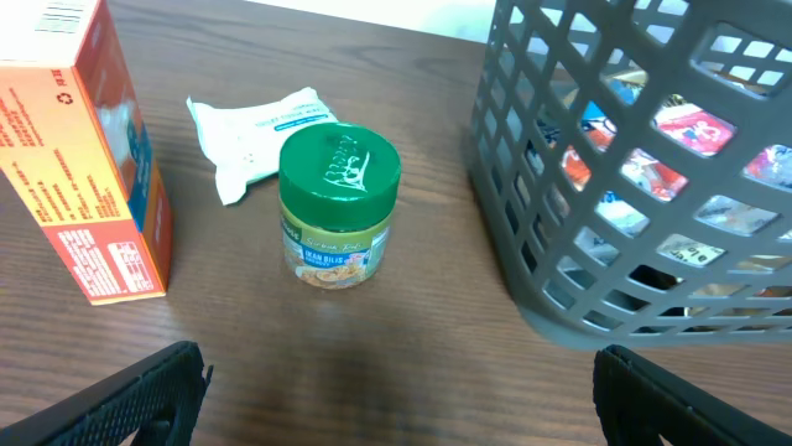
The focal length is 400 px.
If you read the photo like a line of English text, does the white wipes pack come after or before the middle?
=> before
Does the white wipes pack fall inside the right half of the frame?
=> no
